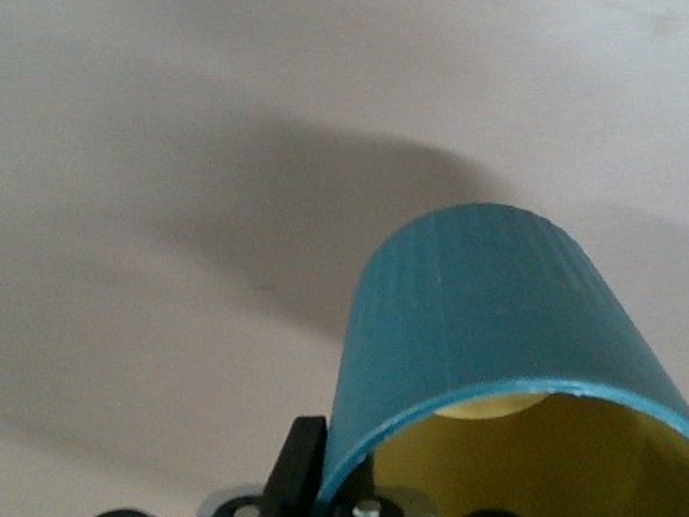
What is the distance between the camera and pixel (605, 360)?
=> 117 millimeters.
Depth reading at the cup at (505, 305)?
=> 132 millimeters.
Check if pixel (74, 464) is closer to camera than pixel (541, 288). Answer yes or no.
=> No.
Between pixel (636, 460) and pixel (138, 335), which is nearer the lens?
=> Pixel (636, 460).
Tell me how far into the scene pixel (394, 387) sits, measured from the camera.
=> 124 millimeters.
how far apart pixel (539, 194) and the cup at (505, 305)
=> 139 millimeters.
